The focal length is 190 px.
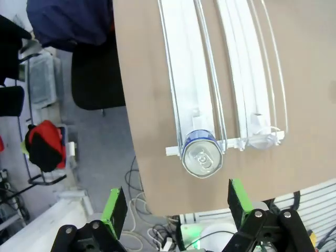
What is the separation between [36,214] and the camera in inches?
62.94

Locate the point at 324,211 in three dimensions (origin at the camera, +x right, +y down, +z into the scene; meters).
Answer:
(0.574, 0.288, 0.506)

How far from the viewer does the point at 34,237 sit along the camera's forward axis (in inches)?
34.28

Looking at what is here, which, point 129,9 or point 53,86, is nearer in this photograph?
point 129,9

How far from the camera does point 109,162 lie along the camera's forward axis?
4.540 ft

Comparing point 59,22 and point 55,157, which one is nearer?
point 59,22

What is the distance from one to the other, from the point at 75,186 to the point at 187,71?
1.510m

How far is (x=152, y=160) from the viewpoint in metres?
0.388

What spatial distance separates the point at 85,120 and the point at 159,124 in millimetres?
1169

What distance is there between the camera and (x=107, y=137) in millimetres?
1356

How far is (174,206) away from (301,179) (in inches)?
12.03

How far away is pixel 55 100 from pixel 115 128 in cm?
50.8

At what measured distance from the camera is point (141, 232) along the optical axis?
1.444 m

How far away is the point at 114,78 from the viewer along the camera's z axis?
86.9 centimetres

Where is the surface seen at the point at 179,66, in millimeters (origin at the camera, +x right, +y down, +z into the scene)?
(16, -131, 347)

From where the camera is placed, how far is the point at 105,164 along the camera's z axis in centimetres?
139.0
